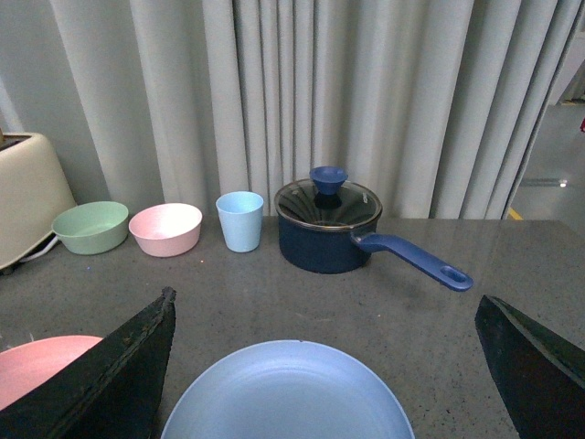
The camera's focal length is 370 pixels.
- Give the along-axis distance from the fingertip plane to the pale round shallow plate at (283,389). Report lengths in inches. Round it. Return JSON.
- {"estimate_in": 7}
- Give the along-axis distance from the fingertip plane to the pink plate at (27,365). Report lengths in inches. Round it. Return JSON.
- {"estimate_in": 7}
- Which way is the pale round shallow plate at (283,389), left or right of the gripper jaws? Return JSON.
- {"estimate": "left"}
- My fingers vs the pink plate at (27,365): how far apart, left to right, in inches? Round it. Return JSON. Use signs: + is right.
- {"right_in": -11}
